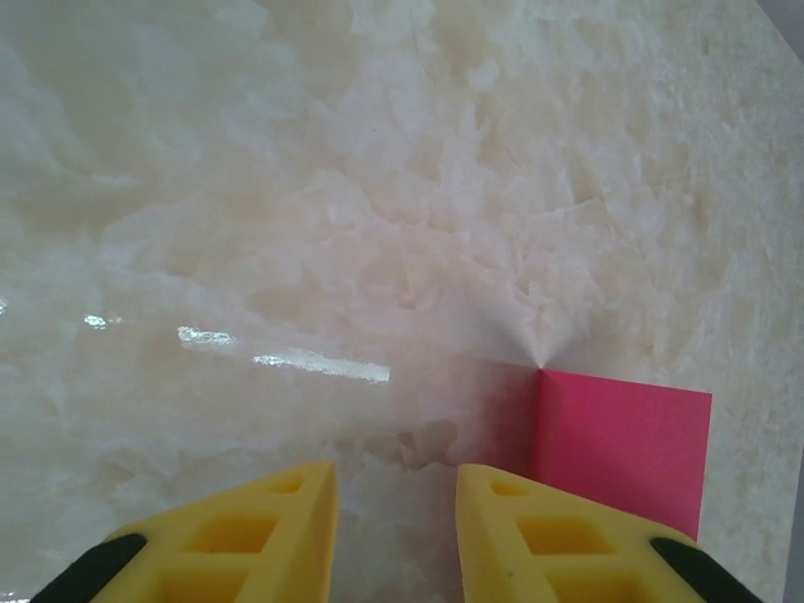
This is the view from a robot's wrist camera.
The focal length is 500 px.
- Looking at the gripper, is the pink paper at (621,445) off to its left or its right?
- right
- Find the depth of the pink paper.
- approx. 0.264 meters
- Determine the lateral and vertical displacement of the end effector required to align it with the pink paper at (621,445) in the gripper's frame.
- right: 0.120 meters, down: 0.111 meters
